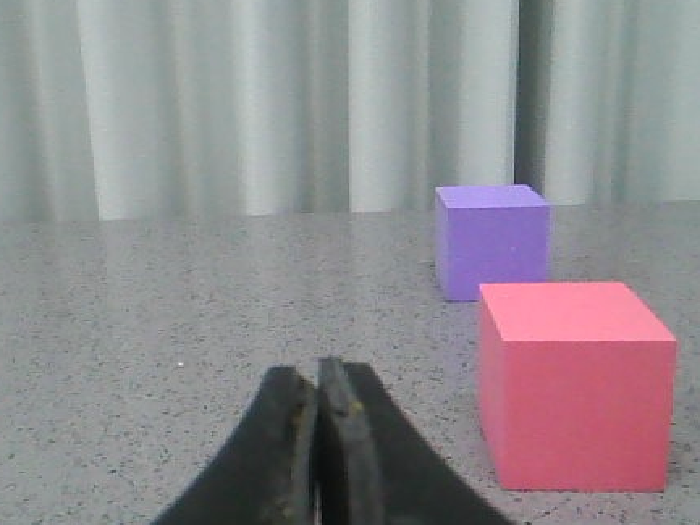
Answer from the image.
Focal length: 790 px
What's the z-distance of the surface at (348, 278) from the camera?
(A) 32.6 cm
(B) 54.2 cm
(B) 54.2 cm
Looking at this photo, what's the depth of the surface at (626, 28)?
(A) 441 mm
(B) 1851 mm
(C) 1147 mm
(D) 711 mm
(D) 711 mm
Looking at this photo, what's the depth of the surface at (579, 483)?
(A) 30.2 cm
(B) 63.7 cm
(A) 30.2 cm
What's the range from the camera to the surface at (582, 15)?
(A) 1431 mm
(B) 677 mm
(B) 677 mm
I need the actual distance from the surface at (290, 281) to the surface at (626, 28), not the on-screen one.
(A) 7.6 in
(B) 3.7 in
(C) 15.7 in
(C) 15.7 in
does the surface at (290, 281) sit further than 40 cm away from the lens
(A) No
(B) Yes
(B) Yes
